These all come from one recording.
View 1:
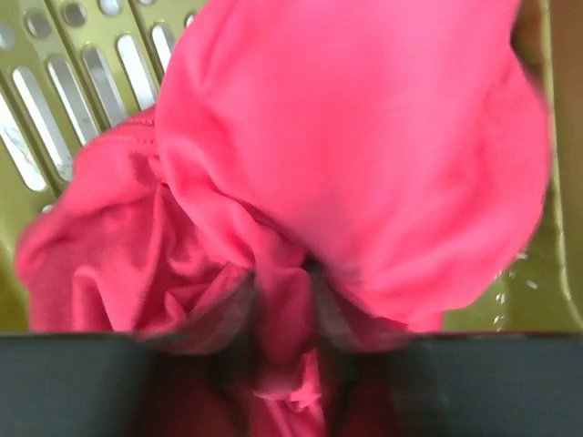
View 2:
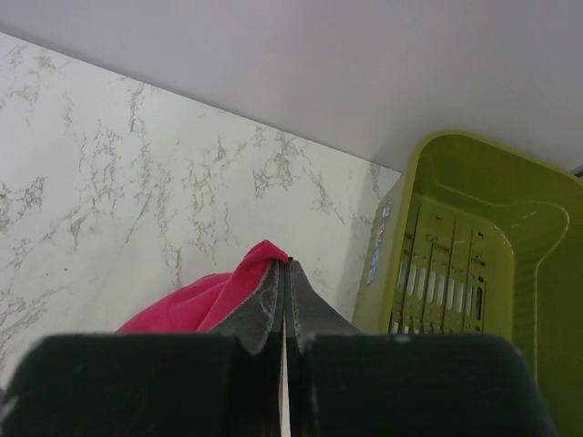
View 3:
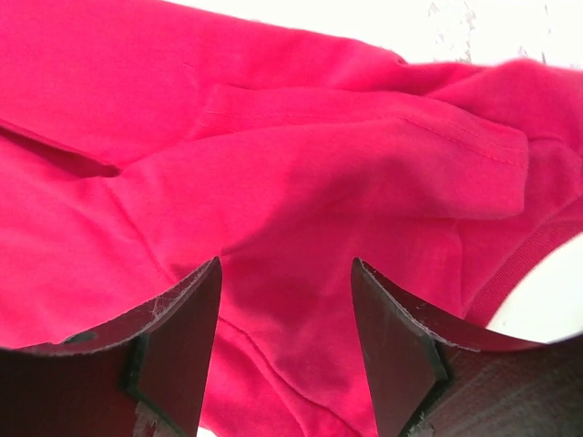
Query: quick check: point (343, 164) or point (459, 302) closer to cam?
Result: Point (343, 164)
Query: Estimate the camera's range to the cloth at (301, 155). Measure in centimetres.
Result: 15.1 cm
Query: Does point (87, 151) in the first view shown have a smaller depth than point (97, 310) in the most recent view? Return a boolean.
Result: True
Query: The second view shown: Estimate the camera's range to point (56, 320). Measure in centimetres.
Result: 44.5 cm
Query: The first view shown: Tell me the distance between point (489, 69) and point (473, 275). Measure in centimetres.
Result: 7.4 cm
